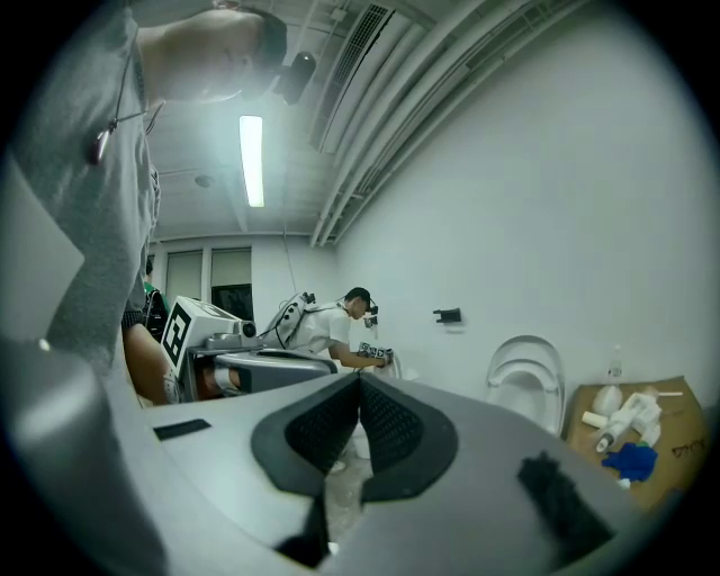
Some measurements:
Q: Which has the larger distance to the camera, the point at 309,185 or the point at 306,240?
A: The point at 306,240.
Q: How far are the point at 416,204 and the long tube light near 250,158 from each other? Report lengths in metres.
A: 1.48 meters.
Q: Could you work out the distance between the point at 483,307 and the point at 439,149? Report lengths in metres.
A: 1.20 meters.
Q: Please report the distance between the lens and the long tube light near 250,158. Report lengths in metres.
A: 1.06 meters.
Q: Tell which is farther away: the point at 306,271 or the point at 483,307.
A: The point at 306,271.
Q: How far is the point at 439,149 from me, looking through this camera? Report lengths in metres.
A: 1.02 meters.
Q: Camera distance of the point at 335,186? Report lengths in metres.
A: 1.60 meters.
